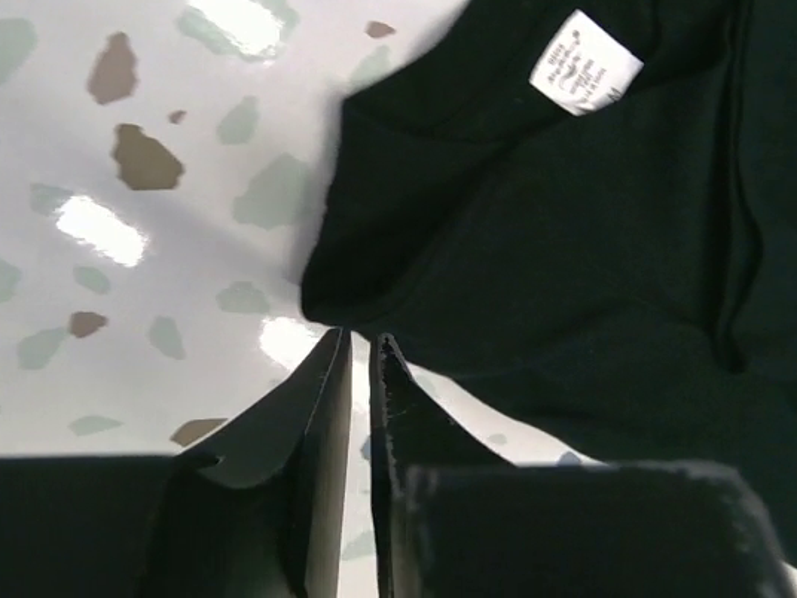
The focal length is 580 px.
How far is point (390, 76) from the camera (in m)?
0.185
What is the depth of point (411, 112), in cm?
18.8
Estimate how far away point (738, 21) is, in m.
0.206
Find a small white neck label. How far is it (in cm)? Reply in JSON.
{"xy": [585, 70], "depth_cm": 20.2}
